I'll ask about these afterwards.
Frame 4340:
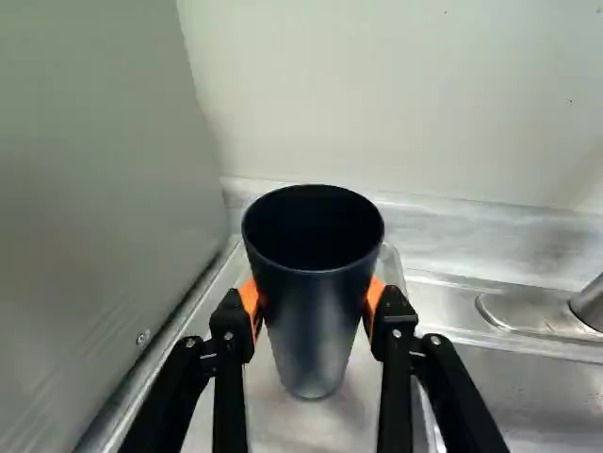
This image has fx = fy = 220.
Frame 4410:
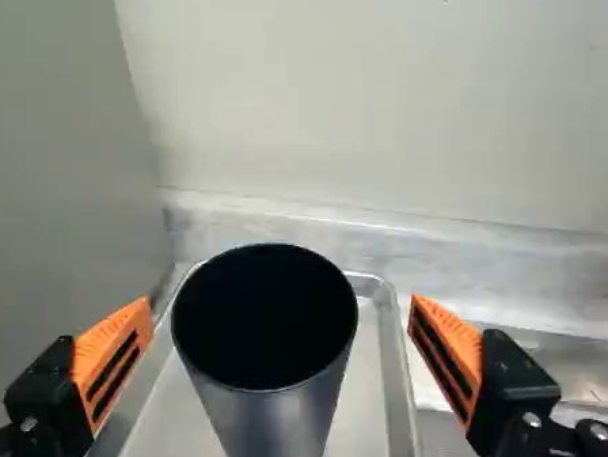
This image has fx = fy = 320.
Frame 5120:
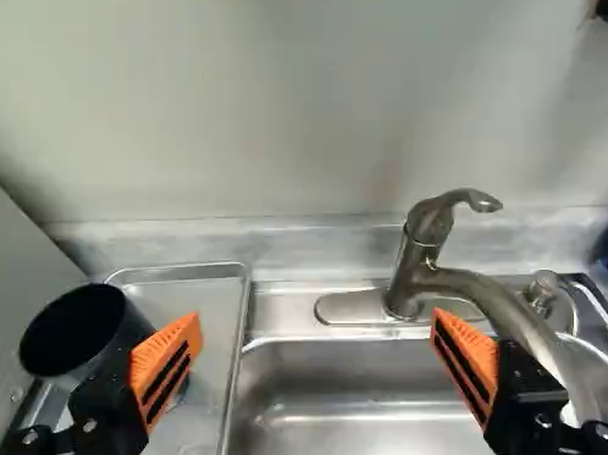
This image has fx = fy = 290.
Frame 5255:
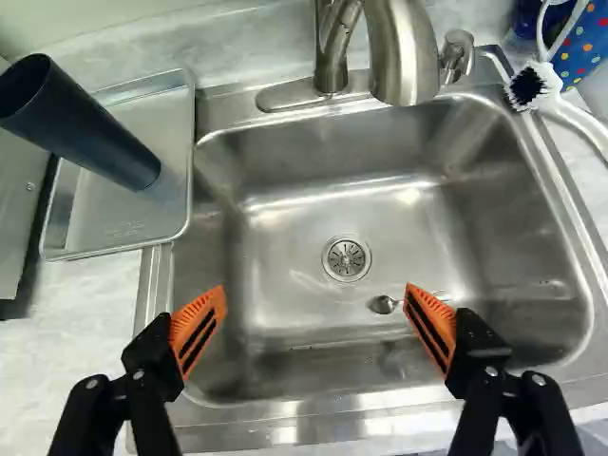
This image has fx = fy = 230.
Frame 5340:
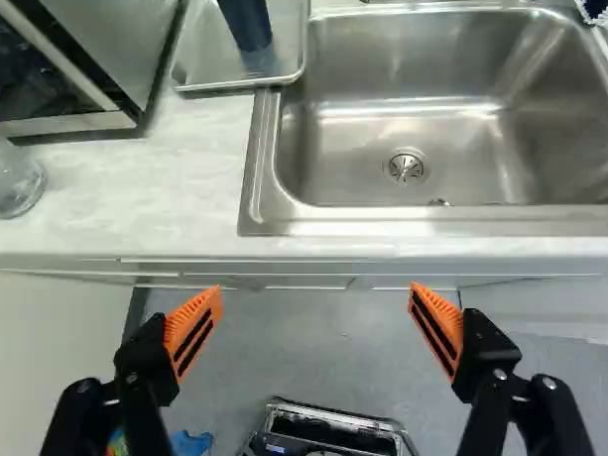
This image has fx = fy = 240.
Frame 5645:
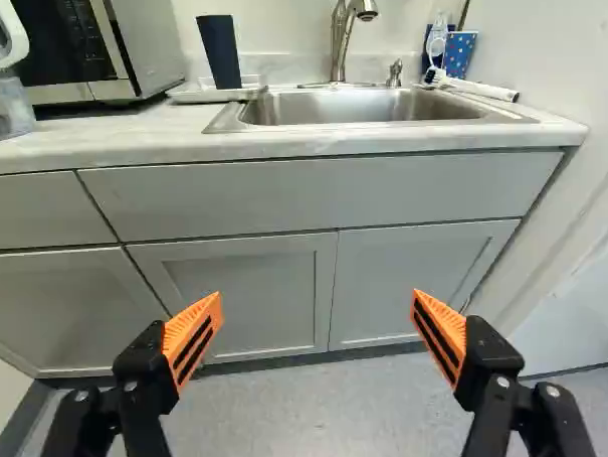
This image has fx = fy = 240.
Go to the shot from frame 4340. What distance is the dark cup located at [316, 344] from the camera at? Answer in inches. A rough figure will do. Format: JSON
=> {"value_in": 5}
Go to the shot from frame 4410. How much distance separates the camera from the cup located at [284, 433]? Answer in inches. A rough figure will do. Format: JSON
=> {"value_in": 6}
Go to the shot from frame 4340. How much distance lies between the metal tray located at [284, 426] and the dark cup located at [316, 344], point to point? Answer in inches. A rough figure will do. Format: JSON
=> {"value_in": 5}
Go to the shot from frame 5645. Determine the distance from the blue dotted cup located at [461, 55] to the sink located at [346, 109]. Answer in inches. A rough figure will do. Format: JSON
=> {"value_in": 15}
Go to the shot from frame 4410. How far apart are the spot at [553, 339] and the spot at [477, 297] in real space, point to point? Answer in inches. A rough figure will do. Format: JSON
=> {"value_in": 3}
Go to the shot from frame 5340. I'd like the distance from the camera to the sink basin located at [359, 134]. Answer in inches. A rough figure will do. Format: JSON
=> {"value_in": 23}
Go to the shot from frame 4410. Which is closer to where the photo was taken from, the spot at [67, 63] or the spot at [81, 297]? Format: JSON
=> {"value": "spot at [67, 63]"}
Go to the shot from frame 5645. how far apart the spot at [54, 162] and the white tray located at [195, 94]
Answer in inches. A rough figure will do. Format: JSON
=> {"value_in": 13}
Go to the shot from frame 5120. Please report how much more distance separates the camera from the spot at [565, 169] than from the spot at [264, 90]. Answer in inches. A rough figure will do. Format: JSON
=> {"value_in": 2}
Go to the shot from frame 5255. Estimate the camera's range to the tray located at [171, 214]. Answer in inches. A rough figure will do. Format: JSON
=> {"value_in": 13}
